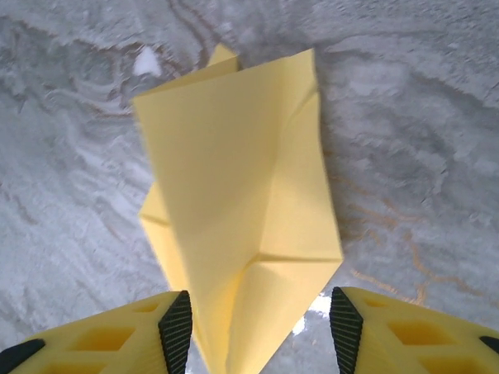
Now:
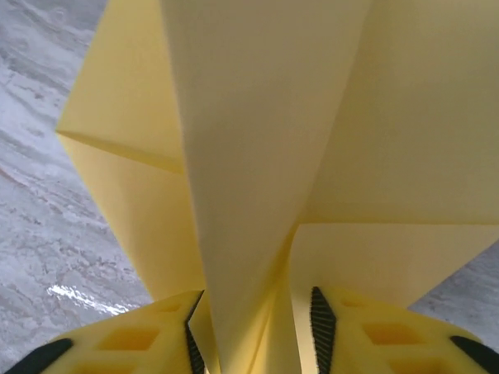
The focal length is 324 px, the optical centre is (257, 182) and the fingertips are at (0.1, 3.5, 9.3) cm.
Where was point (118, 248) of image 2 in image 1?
[166, 277]
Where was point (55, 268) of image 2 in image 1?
[134, 289]
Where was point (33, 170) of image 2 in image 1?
[128, 232]
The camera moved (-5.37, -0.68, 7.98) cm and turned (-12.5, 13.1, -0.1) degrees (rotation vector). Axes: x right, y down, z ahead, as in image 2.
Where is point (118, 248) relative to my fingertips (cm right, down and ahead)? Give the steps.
Match in image 1: (166, 277)
Lens distortion: small
Corrected for the turn = (166, 277) rotated by (12.5, -13.1, 0.1) degrees = (84, 209)
Parallax in y = 209 - 248 = -39 px
Pixels from centre = 209 - 182 = 27 px
Depth = (focal length * move down - pixels from centre * move ahead) / parallax = (324 * (-0.68) - 27 * 7.98) / (-39) = (-220.32 - 215.46) / (-39) = -435.78 / (-39) = 11.2 cm
Right of the camera = (x - centre x) * depth / focal length = (118 - 257) * 11.2 / 324 = -4.8 cm
Down from the camera = (y - centre y) * depth / focal length = (248 - 182) * 11.2 / 324 = 2.3 cm
Offset = (right, down, depth) - fingertips = (-4.8, 2.3, 11.2) - (0.1, 3.5, 9.3) = (-4.9, -1.2, 1.9) cm
Is that point where the fingertips would close? no
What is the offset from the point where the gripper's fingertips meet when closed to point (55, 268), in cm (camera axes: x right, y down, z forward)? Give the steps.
Match in image 1: (134, 289)
Lens distortion: small
Corrected for the turn = (134, 289) rotated by (12.5, -13.1, 0.1) degrees = (48, 222)
Parallax in y = 222 - 268 = -46 px
Pixels from centre = 222 - 182 = 40 px
Depth = (focal length * move down - pixels from centre * move ahead) / parallax = (324 * (-0.68) - 40 * 7.98) / (-46) = (-220.32 - 319.2) / (-46) = -539.52 / (-46) = 11.7 cm
Right of the camera = (x - centre x) * depth / focal length = (55 - 257) * 11.7 / 324 = -7.3 cm
Down from the camera = (y - centre y) * depth / focal length = (268 - 182) * 11.7 / 324 = 3.1 cm
Offset = (right, down, depth) - fingertips = (-7.3, 3.1, 11.7) - (0.1, 3.5, 9.3) = (-7.4, -0.4, 2.4) cm
Is that point where the fingertips would close? no
